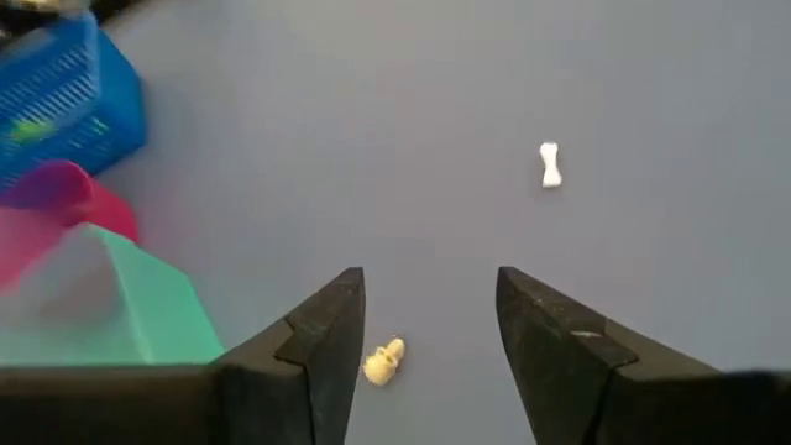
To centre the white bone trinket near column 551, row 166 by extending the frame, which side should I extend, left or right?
right

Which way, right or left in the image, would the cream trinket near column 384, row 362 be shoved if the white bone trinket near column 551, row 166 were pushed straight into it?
left

